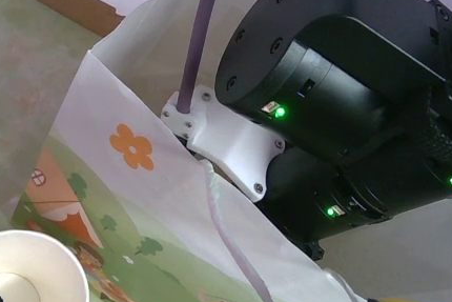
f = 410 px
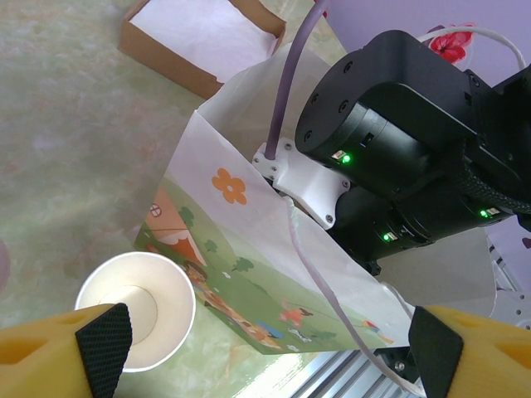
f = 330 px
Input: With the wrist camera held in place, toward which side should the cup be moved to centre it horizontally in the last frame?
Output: right
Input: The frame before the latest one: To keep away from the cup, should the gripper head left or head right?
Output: right
